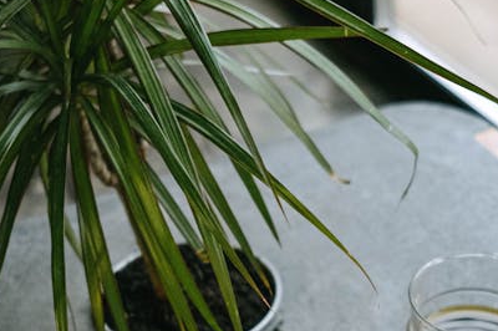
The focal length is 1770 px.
the plant pot at (162, 321) observed depth ... 111.8 cm
